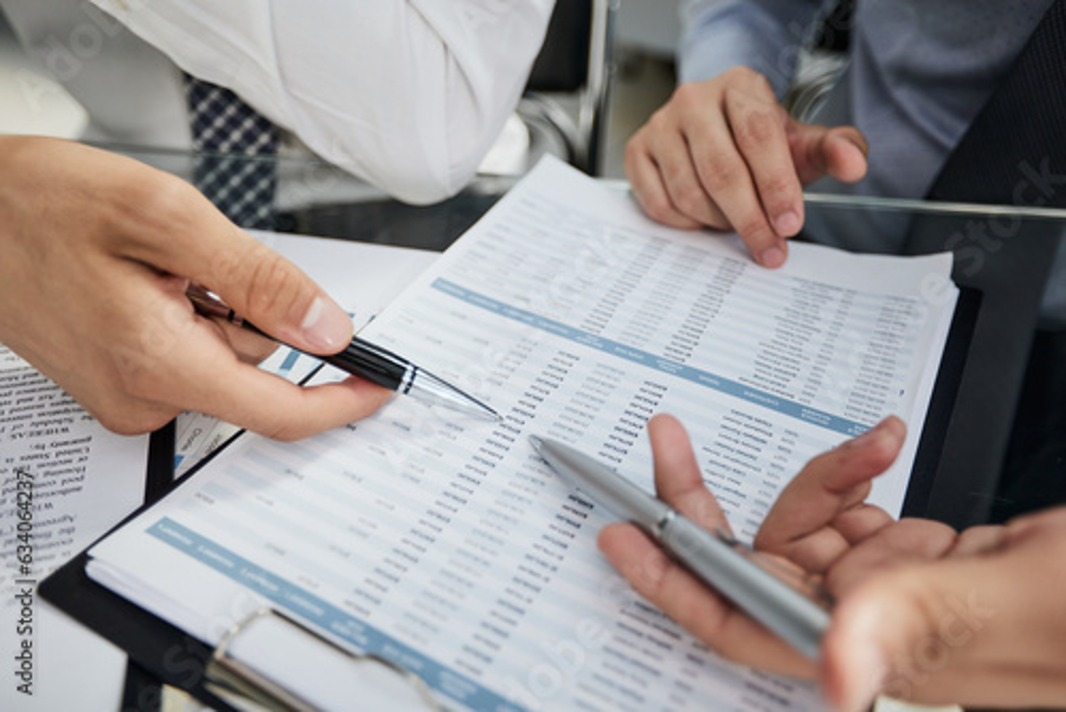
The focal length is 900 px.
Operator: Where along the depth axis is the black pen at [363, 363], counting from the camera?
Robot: 33.3 cm.
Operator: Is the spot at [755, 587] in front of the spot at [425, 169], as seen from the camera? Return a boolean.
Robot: True
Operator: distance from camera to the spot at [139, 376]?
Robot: It's roughly 31.4 cm from the lens.
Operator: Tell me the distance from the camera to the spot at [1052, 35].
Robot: Looks like 43.6 cm.
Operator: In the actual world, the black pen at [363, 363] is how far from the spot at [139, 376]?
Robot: My estimate is 7.7 cm.
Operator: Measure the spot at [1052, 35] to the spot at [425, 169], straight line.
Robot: That's roughly 31.1 cm.
